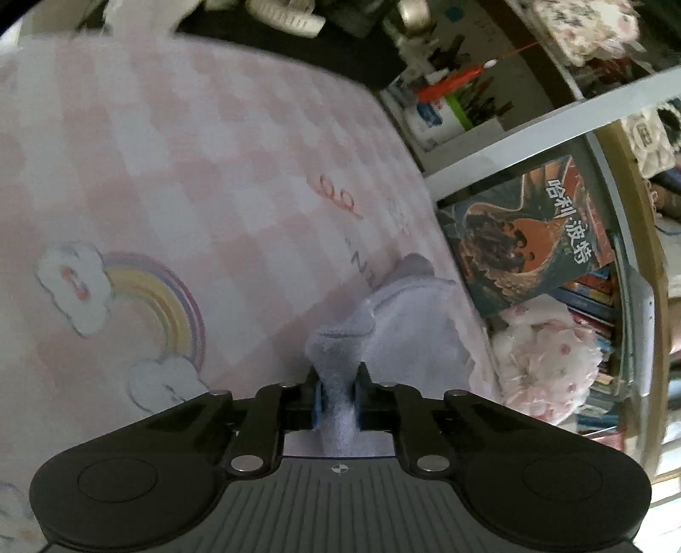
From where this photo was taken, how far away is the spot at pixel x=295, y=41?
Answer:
Approx. 23.5 centimetres.
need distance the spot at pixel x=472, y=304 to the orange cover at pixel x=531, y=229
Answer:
Approx. 13.9 centimetres.
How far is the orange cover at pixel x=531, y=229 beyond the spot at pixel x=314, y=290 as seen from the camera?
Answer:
Approx. 18.4 centimetres.
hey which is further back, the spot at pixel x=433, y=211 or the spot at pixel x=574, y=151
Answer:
The spot at pixel x=574, y=151.
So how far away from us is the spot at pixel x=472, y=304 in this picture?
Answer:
Approx. 43.4 centimetres.
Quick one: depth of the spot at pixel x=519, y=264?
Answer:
Approx. 39.3 centimetres.
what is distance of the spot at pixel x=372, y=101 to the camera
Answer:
Approx. 40.1 centimetres.
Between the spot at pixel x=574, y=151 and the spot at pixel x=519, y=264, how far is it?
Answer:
Approx. 40.0 centimetres.
